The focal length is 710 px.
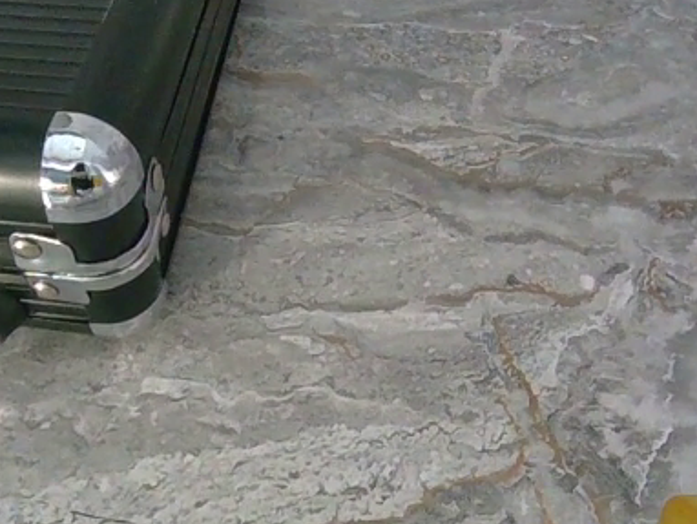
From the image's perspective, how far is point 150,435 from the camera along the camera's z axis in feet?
0.537

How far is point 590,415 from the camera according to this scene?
0.583 ft

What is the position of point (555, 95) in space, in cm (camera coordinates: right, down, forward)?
(7.2, -5.8, 25.4)

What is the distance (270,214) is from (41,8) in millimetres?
84

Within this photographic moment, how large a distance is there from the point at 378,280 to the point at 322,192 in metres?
0.036

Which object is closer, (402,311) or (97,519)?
(97,519)

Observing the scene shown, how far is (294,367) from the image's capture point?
0.178m

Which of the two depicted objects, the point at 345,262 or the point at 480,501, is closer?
the point at 480,501

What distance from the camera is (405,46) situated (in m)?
0.264

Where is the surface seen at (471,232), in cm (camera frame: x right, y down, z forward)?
(3.6, -0.8, 21.1)

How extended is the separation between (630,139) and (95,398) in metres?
0.186

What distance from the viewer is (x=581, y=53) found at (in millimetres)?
270

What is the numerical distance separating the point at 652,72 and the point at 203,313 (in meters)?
0.189

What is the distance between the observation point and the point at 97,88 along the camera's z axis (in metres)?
0.138

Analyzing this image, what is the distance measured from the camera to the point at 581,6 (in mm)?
291

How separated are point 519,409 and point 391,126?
10.4cm

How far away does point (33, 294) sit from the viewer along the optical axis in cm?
15.2

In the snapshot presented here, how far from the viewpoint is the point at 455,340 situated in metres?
0.188

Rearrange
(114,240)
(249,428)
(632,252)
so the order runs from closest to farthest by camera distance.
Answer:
(114,240) < (249,428) < (632,252)

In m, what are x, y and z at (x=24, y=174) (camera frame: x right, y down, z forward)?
(-0.060, -0.016, 0.127)

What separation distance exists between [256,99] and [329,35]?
0.045 metres

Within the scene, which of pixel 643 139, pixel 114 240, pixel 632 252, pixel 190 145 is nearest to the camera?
pixel 114 240
